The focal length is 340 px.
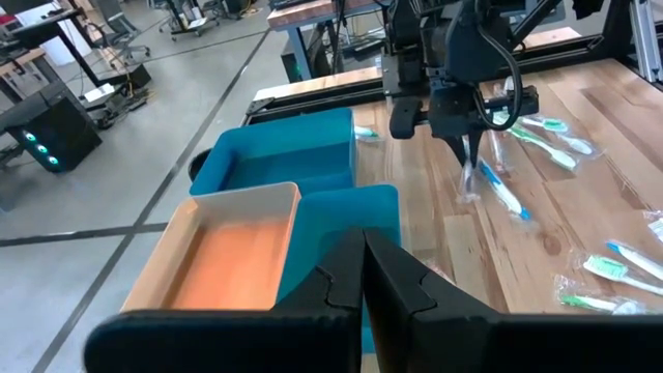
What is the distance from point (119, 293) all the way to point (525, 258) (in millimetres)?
1939

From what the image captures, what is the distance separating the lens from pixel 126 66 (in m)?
4.433

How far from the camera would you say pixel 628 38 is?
58.2cm

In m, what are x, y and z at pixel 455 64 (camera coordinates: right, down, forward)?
(0.122, -0.125, 0.335)

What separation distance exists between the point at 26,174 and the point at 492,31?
4.238m

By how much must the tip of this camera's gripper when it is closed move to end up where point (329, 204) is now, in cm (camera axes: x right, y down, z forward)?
(-1.5, 0.1, 33.6)

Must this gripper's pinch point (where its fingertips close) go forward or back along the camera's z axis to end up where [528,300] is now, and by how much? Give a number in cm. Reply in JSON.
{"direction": "forward", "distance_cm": 22.3}

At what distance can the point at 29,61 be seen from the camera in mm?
3046

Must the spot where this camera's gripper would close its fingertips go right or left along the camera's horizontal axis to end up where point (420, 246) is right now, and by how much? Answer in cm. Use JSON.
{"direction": "right", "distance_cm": 9.7}

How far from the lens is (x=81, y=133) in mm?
3194

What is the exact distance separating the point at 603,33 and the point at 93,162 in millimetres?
3663

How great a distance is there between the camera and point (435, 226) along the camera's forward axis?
1.417 ft

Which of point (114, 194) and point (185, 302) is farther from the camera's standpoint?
point (114, 194)

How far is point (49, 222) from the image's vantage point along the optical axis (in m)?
2.453

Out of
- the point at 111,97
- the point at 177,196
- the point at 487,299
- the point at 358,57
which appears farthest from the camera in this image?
the point at 111,97

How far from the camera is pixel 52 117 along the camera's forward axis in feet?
9.744

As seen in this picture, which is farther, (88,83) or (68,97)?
(88,83)

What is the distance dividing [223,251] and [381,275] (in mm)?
456

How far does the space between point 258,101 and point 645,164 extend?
741 mm

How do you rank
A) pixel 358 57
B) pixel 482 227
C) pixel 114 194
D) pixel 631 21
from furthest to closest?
pixel 358 57, pixel 114 194, pixel 631 21, pixel 482 227

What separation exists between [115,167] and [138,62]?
2.990 meters

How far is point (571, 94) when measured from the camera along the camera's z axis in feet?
1.848

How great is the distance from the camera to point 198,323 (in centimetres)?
3.5

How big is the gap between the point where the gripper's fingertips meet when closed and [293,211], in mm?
328

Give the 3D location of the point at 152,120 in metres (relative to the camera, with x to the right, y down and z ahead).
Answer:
(-1.865, -0.710, 3.437)

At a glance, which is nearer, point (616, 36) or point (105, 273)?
point (616, 36)

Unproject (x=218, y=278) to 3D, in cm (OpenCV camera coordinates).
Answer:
(-15.8, 12.1, 45.8)
